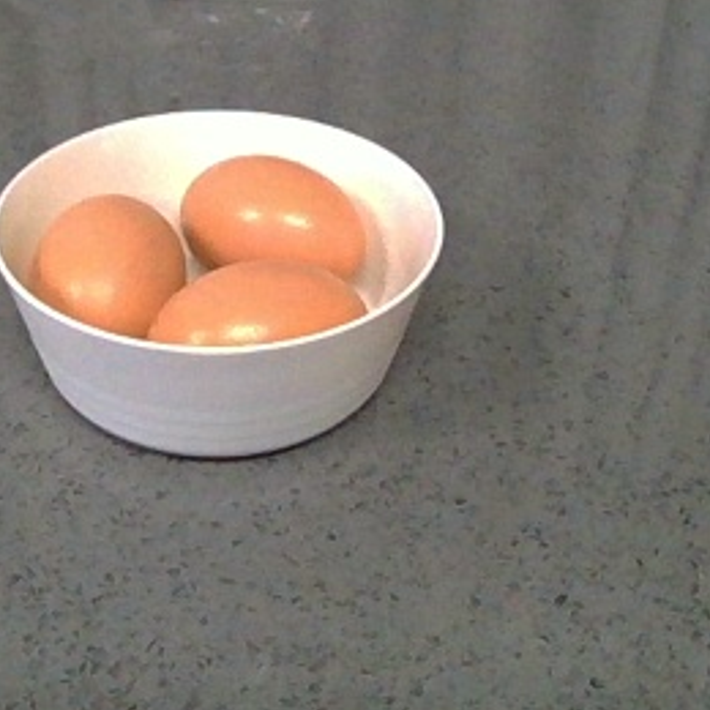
Operator: Would cropping away the left half of this picture keep the part of the white bowl @ (162, 397) in view?
Robot: no
Operator: Which side edge of the image, right or left, would the white bowl @ (162, 397) reach if pushed sideways along the longest route out?
Robot: right
